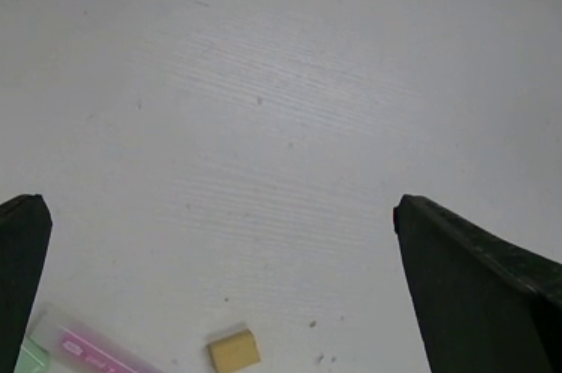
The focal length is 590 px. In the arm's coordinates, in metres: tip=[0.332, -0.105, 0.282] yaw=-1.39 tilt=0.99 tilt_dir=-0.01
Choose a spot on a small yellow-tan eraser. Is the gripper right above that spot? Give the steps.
Small yellow-tan eraser: pixel (235, 352)
Going straight down, the gripper lands at: (132, 196)
Error right in the picture: about 0.072 m
Error up in the picture: about -0.112 m
Picture right, in the arm's axes = (cos(yaw), sin(yaw)) = (cos(-1.39), sin(-1.39)) = (0.180, -0.984)
Picture up, in the arm's axes = (-sin(yaw), cos(yaw)) = (0.984, 0.180)
Move = error right * picture right + error up * picture up = 0.072 * (0.180, -0.984) + (-0.112) * (0.984, 0.180) = (-0.097, -0.091) m
Goal = tip + move = (0.332, -0.105) + (-0.097, -0.091) = (0.235, -0.196) m
Distance to move = sqrt((-0.097)^2 + (-0.091)^2) = 0.133 m
Lined up (within 0.02 m)? 0.133 >= 0.02, so no
